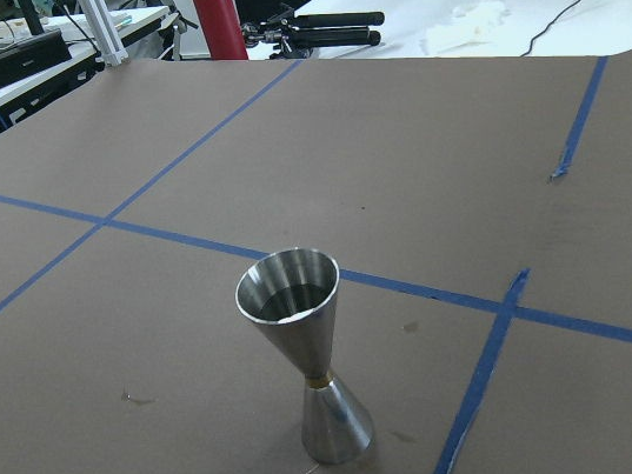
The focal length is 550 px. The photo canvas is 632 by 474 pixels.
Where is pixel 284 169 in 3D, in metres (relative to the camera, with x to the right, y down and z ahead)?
(-0.033, -0.069, 0.561)

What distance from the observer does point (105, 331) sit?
0.425 metres

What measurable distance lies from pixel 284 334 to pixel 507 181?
302mm

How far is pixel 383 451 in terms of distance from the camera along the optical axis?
0.981 ft

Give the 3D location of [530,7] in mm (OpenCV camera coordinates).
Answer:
(413, -443, 1058)

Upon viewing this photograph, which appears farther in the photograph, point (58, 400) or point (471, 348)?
point (58, 400)

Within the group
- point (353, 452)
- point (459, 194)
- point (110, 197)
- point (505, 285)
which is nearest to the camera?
point (353, 452)

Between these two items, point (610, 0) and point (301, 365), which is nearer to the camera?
point (301, 365)

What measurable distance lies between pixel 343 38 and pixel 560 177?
696 millimetres

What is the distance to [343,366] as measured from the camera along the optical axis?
34.9 centimetres

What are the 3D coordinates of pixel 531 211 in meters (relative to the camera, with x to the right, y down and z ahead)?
(0.168, -0.020, 0.428)

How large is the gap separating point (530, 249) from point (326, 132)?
0.932ft

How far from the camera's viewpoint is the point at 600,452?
0.893 feet

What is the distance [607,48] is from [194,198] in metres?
0.695

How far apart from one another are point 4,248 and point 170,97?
13.59 inches

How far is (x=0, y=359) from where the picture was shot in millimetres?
426

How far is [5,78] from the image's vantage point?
4.785ft

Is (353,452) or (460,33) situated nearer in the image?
(353,452)

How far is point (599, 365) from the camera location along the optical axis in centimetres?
31.0

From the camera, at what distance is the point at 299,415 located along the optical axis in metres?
0.327

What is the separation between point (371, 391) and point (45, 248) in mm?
379

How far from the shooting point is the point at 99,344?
0.414 m

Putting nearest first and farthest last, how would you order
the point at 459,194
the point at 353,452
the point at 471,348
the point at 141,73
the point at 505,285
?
1. the point at 353,452
2. the point at 471,348
3. the point at 505,285
4. the point at 459,194
5. the point at 141,73
